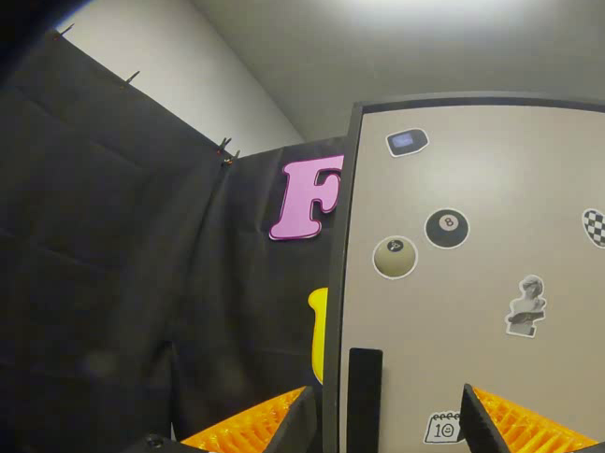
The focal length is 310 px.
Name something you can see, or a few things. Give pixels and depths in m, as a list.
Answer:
- black eight-ball sticker (447, 229): 0.268 m
- checkered heart sticker (601, 229): 0.186 m
- black rectangular recessed handle (363, 407): 0.221 m
- cream ball sticker (394, 258): 0.281 m
- tall beige shoe cabinet door (507, 332): 0.199 m

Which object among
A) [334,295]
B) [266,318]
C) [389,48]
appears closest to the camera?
[334,295]

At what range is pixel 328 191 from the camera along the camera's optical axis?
90.3 cm

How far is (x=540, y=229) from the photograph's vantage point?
221 millimetres

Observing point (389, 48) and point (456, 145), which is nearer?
point (456, 145)

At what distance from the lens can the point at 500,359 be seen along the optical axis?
192 millimetres

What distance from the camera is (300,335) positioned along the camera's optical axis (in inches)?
31.26

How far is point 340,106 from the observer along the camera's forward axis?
1.971 metres

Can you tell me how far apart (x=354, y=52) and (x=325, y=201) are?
1.268 meters

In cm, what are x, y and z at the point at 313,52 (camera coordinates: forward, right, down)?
(159.2, -3.6, -121.3)

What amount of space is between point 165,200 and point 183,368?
64.2 cm

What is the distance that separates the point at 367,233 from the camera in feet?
1.007

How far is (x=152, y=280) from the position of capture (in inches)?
35.65

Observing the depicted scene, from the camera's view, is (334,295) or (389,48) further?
(389,48)

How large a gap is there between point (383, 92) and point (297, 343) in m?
1.728

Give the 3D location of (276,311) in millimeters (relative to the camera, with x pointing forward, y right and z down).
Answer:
(866, -85, 277)

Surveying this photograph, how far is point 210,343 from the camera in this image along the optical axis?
0.928 metres

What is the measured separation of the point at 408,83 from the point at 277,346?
174.5 centimetres
